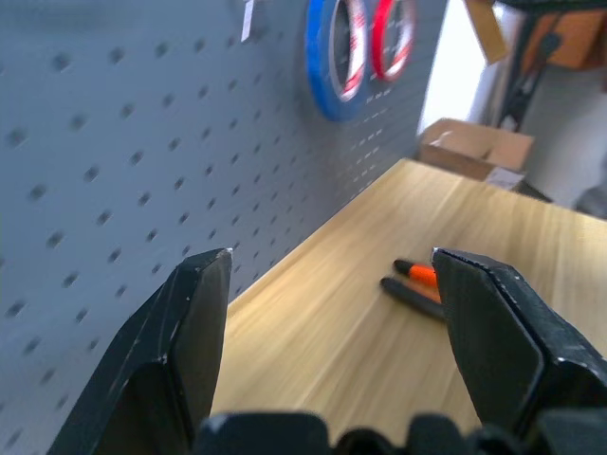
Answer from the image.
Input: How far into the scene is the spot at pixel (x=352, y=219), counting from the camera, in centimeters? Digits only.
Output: 44.0
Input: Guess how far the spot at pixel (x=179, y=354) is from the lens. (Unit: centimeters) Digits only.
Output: 6.5
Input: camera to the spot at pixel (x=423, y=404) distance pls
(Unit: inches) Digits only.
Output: 10.5
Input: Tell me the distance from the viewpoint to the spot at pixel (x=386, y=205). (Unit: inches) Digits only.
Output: 18.6
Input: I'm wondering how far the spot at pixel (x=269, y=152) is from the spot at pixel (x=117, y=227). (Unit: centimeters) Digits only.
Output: 14.5
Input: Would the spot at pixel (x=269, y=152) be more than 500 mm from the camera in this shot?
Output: No
